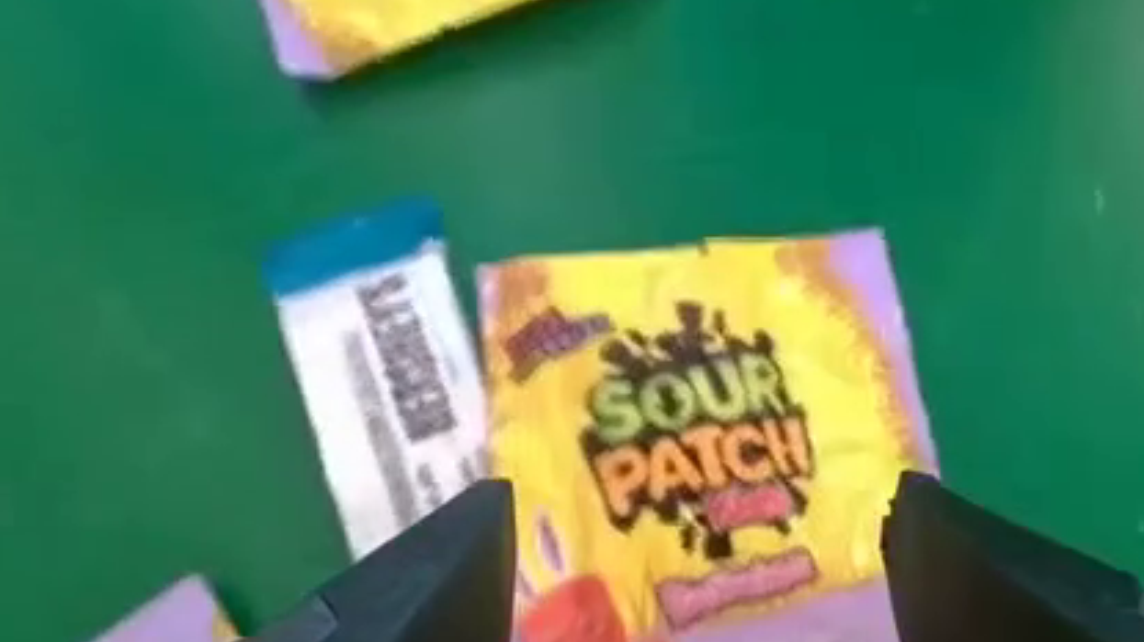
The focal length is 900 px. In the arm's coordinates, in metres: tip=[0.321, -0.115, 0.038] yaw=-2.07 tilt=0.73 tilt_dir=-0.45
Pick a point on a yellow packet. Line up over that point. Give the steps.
Yellow packet: pixel (707, 486)
Where the gripper would land: (701, 554)
Gap right in the picture: about 0.001 m
Gap up in the picture: about 0.010 m
Picture right, in the arm's axes = (cos(yaw), sin(yaw)) = (cos(-2.07), sin(-2.07)) = (-0.479, -0.878)
Picture up, in the arm's axes = (-sin(yaw), cos(yaw)) = (0.878, -0.479)
Move = gap right * picture right + gap up * picture up = 0.001 * (-0.479, -0.878) + 0.010 * (0.878, -0.479) = (0.008, -0.006) m
New position = tip + move = (0.321, -0.115) + (0.008, -0.006) = (0.329, -0.121) m
Length of the move = sqrt(0.008^2 + (-0.006)^2) = 0.010 m
Lined up to begin with (within 0.02 m)? 0.010 < 0.02, so yes
